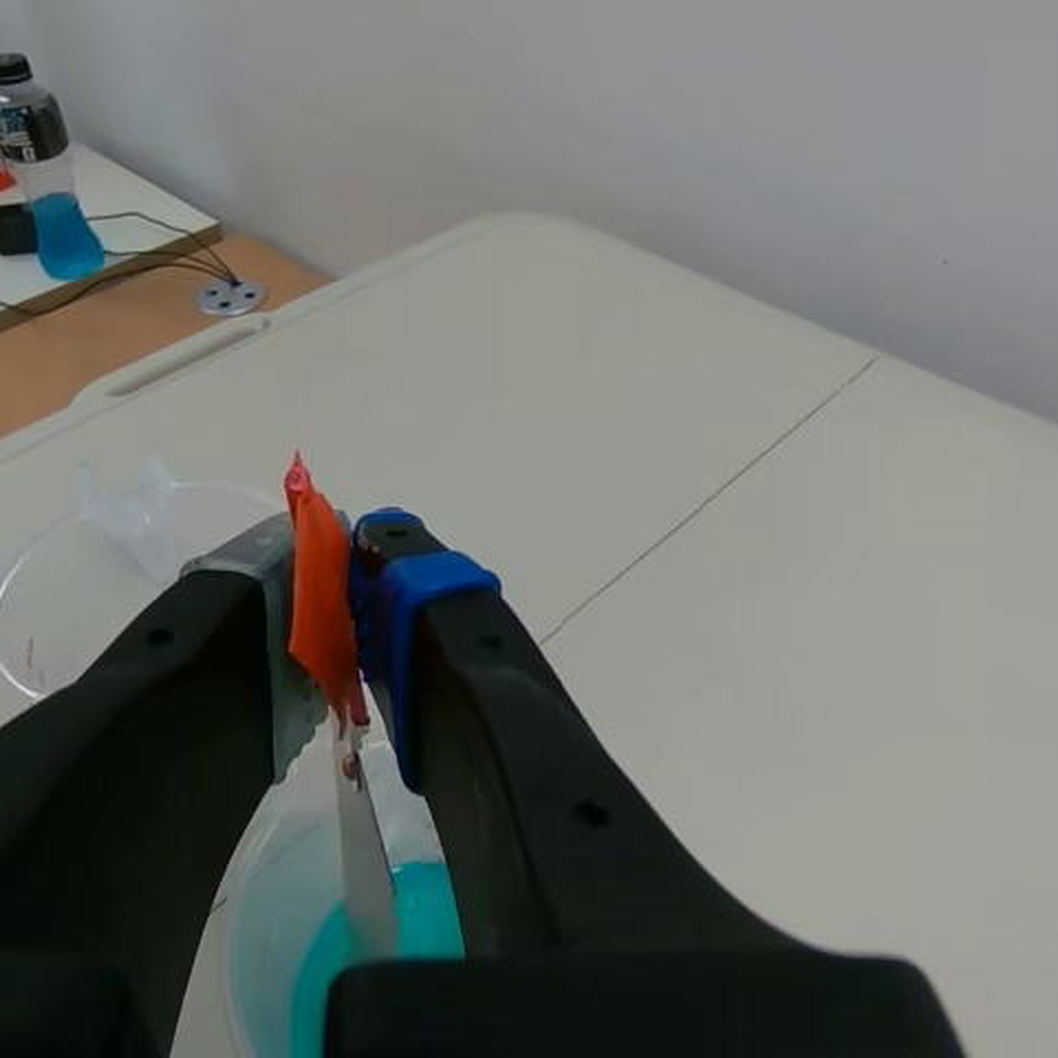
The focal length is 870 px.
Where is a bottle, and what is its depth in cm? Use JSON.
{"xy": [27, 120], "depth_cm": 83.0}
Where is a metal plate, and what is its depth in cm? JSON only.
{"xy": [217, 298], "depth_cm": 93.1}
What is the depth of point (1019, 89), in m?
0.423
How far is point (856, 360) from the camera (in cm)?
47.2
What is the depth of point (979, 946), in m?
0.262
